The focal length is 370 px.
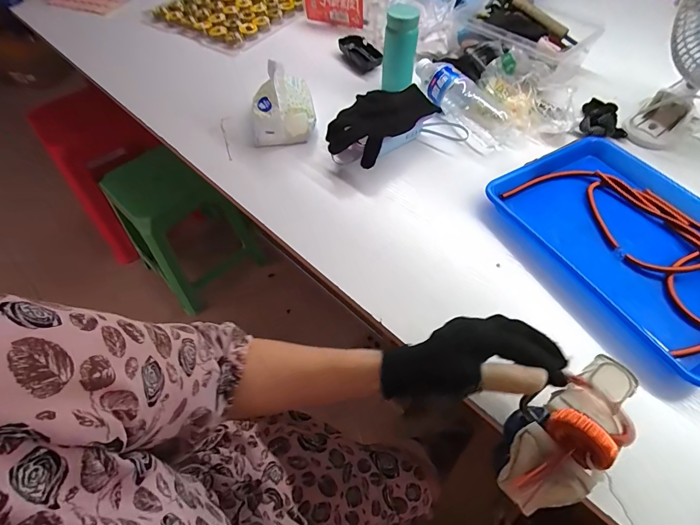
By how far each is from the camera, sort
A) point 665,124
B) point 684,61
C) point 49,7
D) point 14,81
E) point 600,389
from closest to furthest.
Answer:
point 600,389, point 684,61, point 665,124, point 49,7, point 14,81

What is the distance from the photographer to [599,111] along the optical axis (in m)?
0.62

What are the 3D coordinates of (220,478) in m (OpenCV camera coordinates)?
(-0.147, 0.245, 0.417)

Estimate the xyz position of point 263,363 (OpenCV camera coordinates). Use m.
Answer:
(-0.082, 0.096, 0.350)

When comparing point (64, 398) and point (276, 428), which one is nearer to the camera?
point (64, 398)

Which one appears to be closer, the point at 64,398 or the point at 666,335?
the point at 64,398

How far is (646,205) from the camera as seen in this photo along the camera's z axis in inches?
20.89

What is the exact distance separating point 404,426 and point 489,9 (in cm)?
105.9

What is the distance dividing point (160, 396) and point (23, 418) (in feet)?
0.31

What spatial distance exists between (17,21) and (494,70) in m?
1.04

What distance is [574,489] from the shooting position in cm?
26.1

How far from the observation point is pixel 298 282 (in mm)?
1351

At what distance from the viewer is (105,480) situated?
194 mm

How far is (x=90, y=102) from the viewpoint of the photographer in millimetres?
1099

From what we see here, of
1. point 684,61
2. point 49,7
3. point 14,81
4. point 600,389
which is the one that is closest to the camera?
point 600,389

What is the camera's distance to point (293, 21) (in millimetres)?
910

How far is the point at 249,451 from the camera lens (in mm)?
489

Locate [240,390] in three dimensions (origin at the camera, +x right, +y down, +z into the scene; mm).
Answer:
(-102, 119, 341)

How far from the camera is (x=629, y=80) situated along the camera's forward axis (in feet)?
4.24

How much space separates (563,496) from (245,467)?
35.5 centimetres

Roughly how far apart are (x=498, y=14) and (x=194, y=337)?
0.87 m

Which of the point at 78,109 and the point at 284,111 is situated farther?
the point at 78,109

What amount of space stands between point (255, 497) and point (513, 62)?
71.6cm
